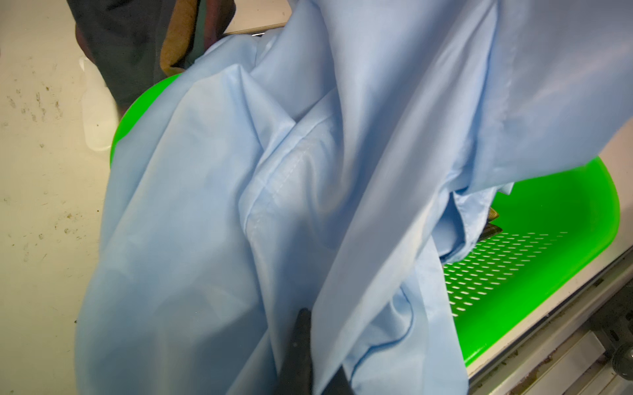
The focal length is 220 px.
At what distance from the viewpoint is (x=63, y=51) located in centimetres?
29.1

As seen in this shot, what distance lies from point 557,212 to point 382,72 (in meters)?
0.244

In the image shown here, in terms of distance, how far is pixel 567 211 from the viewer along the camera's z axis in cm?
20.5

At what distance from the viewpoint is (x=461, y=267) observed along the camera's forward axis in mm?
206

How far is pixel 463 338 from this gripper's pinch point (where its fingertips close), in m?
0.111

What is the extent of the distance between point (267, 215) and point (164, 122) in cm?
7.5

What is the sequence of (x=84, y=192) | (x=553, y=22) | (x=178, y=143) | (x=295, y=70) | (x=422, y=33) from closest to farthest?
1. (x=553, y=22)
2. (x=422, y=33)
3. (x=178, y=143)
4. (x=295, y=70)
5. (x=84, y=192)

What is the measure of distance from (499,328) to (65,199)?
0.396 meters

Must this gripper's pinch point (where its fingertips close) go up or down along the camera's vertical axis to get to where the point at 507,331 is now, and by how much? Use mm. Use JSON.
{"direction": "down", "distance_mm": 32}

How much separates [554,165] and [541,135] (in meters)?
0.010

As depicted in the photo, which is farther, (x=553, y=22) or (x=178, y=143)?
(x=178, y=143)

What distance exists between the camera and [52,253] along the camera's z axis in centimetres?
21.4

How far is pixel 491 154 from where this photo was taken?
0.238 ft

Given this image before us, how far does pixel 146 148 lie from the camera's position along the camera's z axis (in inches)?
4.60

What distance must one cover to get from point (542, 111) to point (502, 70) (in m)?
0.016

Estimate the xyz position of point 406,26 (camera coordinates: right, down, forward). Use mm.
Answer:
(37, -63, 88)

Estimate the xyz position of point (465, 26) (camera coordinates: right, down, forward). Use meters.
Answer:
(0.048, -0.050, 0.070)

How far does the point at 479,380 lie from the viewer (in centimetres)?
22.5

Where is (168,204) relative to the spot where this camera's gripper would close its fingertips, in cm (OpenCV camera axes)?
(-7.1, -4.6, 1.4)

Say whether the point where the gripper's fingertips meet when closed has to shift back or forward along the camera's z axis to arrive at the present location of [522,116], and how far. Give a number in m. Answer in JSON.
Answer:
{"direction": "back", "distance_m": 0.029}

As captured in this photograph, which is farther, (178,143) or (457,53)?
(178,143)

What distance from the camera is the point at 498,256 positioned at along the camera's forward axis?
20.4 centimetres

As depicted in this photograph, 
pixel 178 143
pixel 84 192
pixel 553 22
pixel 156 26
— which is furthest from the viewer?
pixel 84 192

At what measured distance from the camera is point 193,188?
0.112 meters

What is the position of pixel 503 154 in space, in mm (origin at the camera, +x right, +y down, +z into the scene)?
(62, -12, 71)

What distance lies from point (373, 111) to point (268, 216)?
0.064 m

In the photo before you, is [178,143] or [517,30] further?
[178,143]
